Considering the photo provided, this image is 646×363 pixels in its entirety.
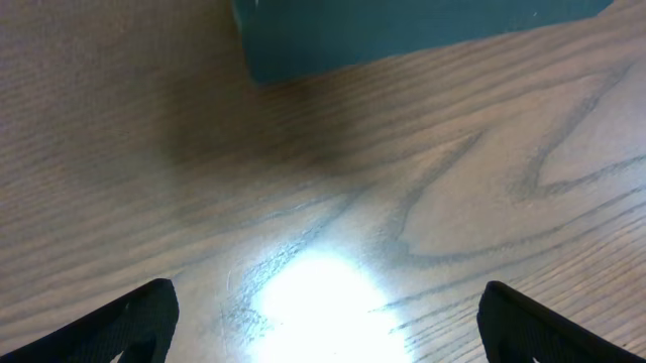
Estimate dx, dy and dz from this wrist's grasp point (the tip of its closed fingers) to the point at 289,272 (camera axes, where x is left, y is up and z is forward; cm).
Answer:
(2.0, -1.8, 9.2)

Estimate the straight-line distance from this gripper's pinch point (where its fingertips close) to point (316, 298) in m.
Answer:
0.100

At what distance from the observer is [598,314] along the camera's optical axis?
21.6 cm

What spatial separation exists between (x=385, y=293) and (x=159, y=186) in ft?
0.464

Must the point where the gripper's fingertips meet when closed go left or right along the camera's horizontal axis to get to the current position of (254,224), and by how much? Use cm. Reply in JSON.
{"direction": "left", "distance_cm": 3.8}

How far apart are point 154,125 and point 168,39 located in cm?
4.6

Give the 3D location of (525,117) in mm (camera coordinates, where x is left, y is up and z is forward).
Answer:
(-124, 40, 202)

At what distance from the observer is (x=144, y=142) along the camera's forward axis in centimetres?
17.3

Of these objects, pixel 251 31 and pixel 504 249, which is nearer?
pixel 251 31

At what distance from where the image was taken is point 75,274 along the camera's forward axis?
0.563ft

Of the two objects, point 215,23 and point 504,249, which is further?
point 504,249

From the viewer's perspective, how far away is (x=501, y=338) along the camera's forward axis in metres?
0.083

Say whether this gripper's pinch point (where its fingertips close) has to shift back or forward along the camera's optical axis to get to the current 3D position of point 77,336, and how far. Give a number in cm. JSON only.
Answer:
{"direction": "back", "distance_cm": 3.3}

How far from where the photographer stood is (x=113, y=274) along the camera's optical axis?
6.85 inches

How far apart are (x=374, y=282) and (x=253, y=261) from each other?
0.235ft

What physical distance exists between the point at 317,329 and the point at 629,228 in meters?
0.216

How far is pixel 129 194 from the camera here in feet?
0.569

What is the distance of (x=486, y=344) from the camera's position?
0.299 ft

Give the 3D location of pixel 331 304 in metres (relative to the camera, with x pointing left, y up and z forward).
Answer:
(-0.004, -0.071, 0.191)

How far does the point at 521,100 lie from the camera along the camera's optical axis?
0.201m

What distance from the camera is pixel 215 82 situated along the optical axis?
17.7 centimetres

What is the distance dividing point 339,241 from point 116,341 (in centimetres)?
13.1

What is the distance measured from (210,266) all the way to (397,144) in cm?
12.6

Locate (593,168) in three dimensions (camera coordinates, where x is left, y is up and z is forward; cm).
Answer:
(-17.4, 0.9, 21.0)
